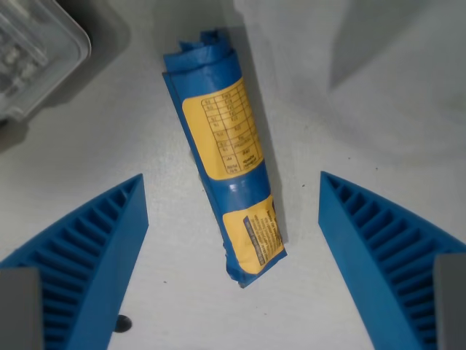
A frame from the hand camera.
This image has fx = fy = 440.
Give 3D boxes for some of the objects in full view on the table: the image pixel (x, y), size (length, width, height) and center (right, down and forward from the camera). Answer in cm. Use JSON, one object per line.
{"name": "blue rolled plastic packet", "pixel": [204, 82], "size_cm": [14.6, 3.8, 2.8], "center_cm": [-0.1, -0.5, 25.4]}

